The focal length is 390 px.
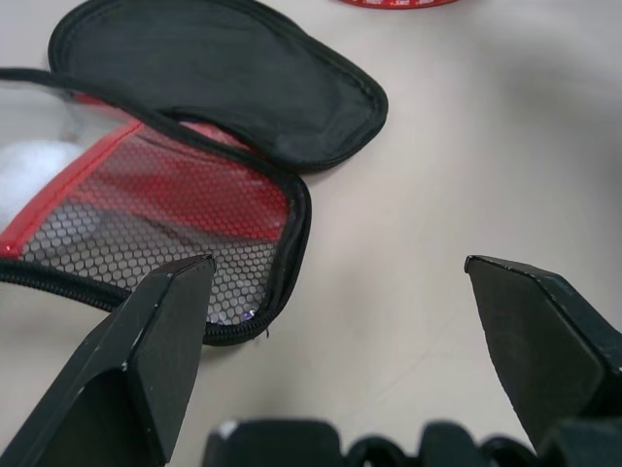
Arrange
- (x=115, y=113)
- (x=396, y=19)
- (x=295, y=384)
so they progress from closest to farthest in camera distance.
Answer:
1. (x=295, y=384)
2. (x=115, y=113)
3. (x=396, y=19)

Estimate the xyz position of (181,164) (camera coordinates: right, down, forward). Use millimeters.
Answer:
(-68, -37, 202)

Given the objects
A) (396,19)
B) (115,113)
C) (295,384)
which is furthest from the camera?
(396,19)

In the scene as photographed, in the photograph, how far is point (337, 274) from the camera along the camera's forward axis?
0.19m

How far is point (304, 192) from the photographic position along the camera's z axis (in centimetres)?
20.6

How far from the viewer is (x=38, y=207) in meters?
0.16

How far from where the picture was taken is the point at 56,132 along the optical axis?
210 millimetres

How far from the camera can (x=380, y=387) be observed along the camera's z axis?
0.521 feet

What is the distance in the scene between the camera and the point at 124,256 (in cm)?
15.9

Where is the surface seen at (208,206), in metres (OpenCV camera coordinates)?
(-0.052, -0.014, 0.194)

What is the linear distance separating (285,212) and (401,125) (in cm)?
10.5

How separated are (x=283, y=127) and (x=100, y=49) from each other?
0.512ft

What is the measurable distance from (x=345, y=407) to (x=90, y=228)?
0.13m

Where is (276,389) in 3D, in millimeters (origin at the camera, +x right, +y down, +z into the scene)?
(-14, 63, 157)

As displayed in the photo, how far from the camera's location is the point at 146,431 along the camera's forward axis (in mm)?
64

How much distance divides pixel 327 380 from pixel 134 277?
8.9 centimetres

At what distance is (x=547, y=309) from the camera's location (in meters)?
0.07

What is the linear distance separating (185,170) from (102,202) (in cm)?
4.4

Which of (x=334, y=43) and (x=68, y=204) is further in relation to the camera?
(x=334, y=43)

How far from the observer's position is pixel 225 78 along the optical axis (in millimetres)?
258

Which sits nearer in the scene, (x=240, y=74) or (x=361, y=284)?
(x=361, y=284)

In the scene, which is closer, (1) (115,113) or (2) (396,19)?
(1) (115,113)
